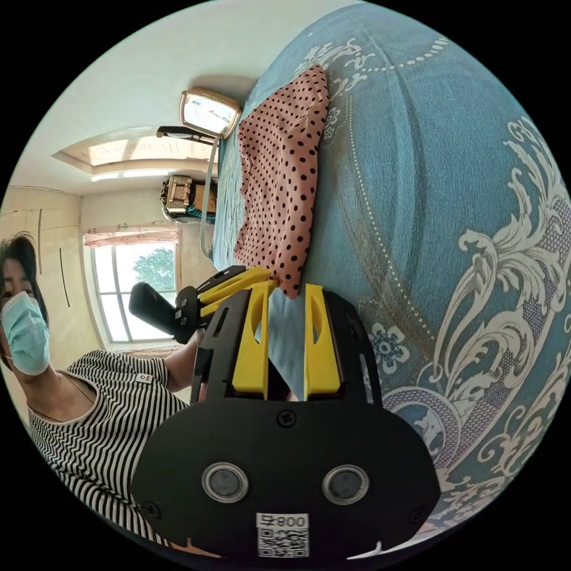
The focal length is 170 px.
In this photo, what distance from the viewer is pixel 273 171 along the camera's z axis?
252mm

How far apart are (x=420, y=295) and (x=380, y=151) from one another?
134 mm

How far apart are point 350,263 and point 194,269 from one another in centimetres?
375.8

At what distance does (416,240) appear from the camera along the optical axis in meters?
0.100

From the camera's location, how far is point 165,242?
2.759 meters

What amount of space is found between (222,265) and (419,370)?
0.878 m

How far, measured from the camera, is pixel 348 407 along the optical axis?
0.155 feet

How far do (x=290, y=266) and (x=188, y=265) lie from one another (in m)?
3.661

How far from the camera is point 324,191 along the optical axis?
0.601ft

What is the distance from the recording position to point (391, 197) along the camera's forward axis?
112mm

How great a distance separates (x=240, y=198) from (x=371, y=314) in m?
0.608

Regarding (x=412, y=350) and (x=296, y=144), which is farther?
(x=296, y=144)

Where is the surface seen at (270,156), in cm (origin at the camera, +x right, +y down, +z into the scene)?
(-3.1, -25.3, 25.5)

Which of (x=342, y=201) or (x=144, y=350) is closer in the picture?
(x=342, y=201)

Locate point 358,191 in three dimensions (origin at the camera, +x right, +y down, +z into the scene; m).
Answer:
(0.071, -0.098, 0.141)

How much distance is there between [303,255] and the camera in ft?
0.693

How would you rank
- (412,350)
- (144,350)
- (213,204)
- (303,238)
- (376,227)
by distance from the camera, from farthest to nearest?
(144,350), (213,204), (303,238), (376,227), (412,350)

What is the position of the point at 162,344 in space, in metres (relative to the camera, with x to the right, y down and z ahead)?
(-3.160, 1.369, 3.401)

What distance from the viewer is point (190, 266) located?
320.1 centimetres

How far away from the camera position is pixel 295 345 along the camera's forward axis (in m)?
0.251

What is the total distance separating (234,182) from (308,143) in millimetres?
626

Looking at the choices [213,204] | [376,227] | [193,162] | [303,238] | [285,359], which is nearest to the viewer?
[376,227]

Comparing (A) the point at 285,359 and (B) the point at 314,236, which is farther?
(A) the point at 285,359
